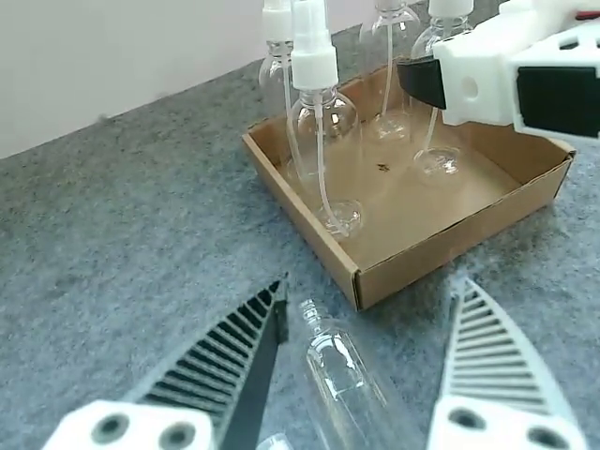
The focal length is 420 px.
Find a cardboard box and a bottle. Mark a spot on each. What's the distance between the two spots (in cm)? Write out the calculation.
Cardboard box: at (419, 225), depth ≈ 27.8 cm
Bottle: at (323, 126), depth ≈ 22.6 cm
Difference in the image plane ≈ 8.5 cm
Depth difference = 27.8 − 22.6 = 5.2 cm
Total distance = √(difference in the image plane² + depth difference²) = √(8.5² + 5.2²) = 10.0 cm
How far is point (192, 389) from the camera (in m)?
0.088
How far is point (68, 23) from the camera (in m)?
0.370
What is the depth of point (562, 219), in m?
0.264
